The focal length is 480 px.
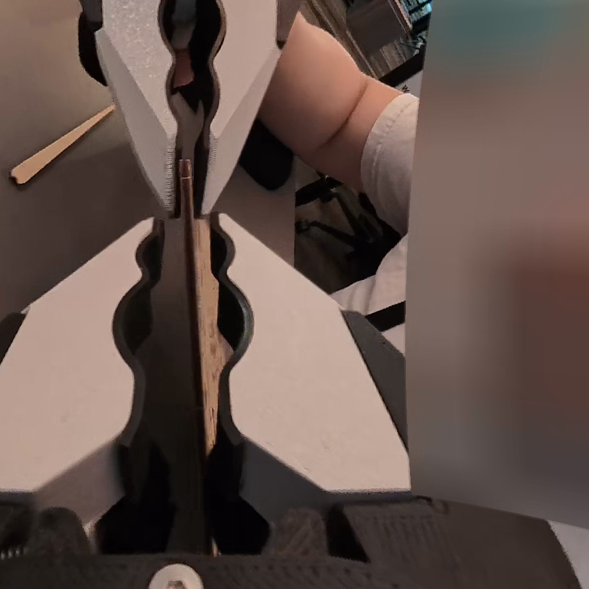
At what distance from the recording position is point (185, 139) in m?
0.354

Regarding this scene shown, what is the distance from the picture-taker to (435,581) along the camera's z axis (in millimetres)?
62

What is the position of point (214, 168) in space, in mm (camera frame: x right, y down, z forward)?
(-27, -41, 149)

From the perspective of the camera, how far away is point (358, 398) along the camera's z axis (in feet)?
0.269

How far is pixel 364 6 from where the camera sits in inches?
160.15

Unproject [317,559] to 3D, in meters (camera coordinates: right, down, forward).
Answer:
(0.002, 0.029, 0.057)

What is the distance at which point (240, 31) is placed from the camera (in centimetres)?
15.6

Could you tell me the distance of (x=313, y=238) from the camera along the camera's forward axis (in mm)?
2203

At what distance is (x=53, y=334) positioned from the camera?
82 millimetres

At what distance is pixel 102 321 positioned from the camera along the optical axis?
87mm

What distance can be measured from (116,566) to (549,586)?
0.049m

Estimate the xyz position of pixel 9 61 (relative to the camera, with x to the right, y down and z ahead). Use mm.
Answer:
(-156, -129, 226)

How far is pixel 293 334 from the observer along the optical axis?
93 mm
